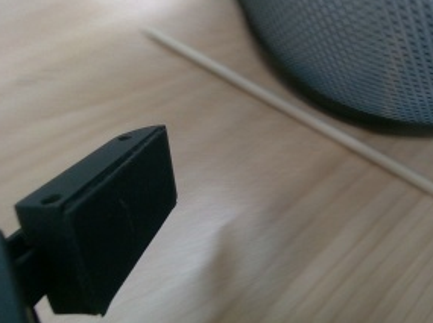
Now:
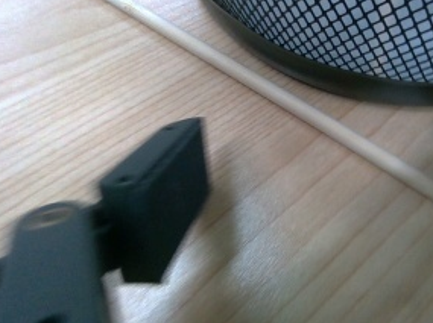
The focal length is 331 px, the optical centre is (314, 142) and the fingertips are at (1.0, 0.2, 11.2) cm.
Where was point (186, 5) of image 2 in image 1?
[249, 58]
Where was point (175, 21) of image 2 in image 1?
[240, 71]
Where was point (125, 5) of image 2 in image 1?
[200, 59]
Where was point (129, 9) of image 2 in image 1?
[203, 62]
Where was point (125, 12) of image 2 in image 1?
[198, 64]
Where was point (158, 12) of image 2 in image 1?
[227, 63]
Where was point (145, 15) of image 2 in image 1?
[215, 67]
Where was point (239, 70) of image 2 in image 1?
[289, 108]
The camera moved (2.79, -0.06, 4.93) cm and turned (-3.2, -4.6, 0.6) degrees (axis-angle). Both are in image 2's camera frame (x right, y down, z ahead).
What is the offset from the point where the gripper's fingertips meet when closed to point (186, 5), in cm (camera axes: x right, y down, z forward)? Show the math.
In image 1: (249, 58)
Lens distortion: small
Corrected for the turn = (249, 58) rotated by (3.2, 4.6, -0.6) degrees = (274, 40)
Parallax in x = 274 - 186 = 88 px
Pixels from centre = 274 - 314 = -40 px
Depth = (focal length * move right - pixels from centre * move ahead) / parallax = (331 * 2.79 - (-40) * 4.93) / 88 = (923.49 - (-197.2)) / 88 = 1120.69 / 88 = 12.7 cm
Right of the camera = (x - centre x) * depth / focal length = (186 - 314) * 12.7 / 331 = -4.9 cm
Down from the camera = (y - centre y) * depth / focal length = (5 - 142) * 12.7 / 331 = -5.3 cm
Offset = (right, down, depth) - fingertips = (-4.9, -5.3, 12.7) - (1.0, 0.2, 11.2) = (-5.9, -5.5, 1.5) cm
Would the fingertips close on that exact spot? no
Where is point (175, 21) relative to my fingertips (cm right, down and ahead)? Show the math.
In image 1: (240, 71)
Lens distortion: small
Corrected for the turn = (240, 71) rotated by (3.2, 4.6, -0.6) degrees = (266, 53)
Parallax in x = 266 - 175 = 91 px
Pixels from centre = 266 - 314 = -48 px
Depth = (focal length * move right - pixels from centre * move ahead) / parallax = (331 * 2.79 - (-48) * 4.93) / 91 = (923.49 - (-236.64)) / 91 = 1160.13 / 91 = 12.7 cm
Right of the camera = (x - centre x) * depth / focal length = (175 - 314) * 12.7 / 331 = -5.3 cm
Down from the camera = (y - centre y) * depth / focal length = (21 - 142) * 12.7 / 331 = -4.6 cm
Offset = (right, down, depth) - fingertips = (-5.3, -4.6, 12.7) - (1.0, 0.2, 11.2) = (-6.3, -4.8, 1.5) cm
Would the fingertips close on that exact spot? no
